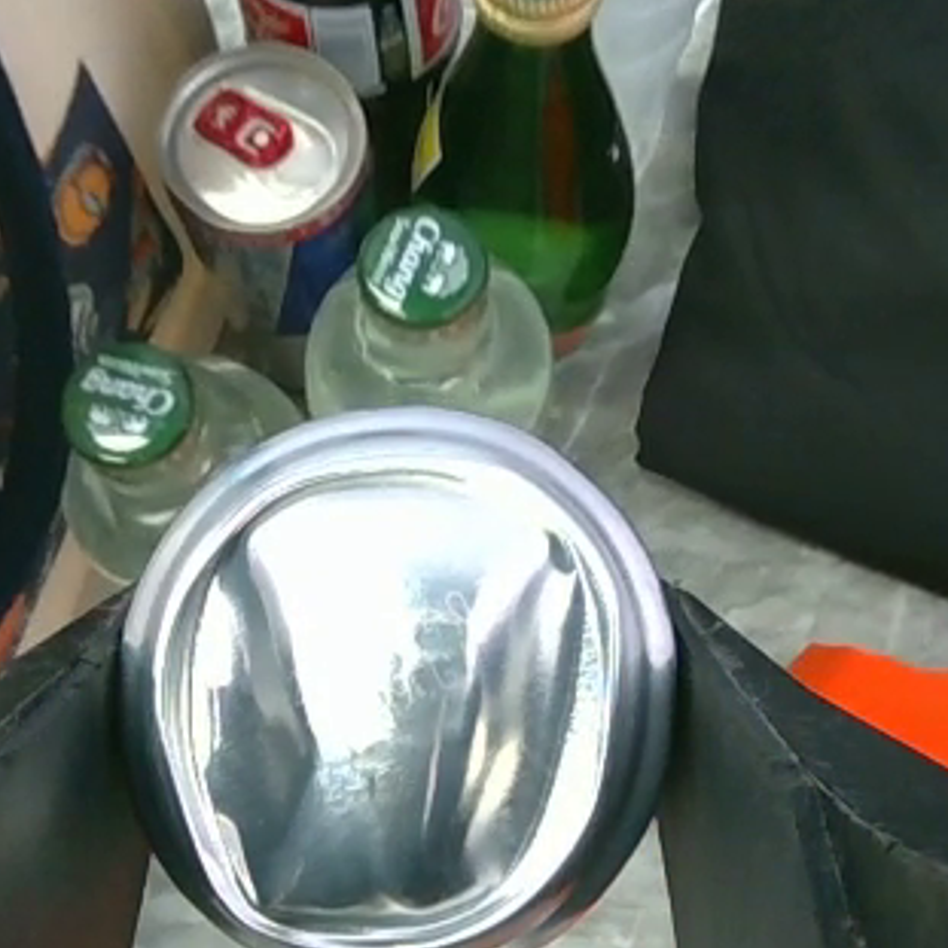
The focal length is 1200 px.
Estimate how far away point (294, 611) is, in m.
0.118
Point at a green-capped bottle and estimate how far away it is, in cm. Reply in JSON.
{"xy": [153, 419], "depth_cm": 23.9}
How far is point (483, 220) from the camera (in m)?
0.317
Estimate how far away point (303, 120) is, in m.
0.295
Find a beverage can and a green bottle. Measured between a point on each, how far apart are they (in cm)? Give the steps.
Beverage can: at (266, 160), depth ≈ 29.2 cm
Green bottle: at (525, 150), depth ≈ 29.6 cm
Offset in the image plane ≈ 6.4 cm
Depth offset = 29.6 - 29.2 = 0.4 cm
Total distance = √(offset in the image plane² + depth offset²) = √(6.4² + 0.4²) = 6.4 cm
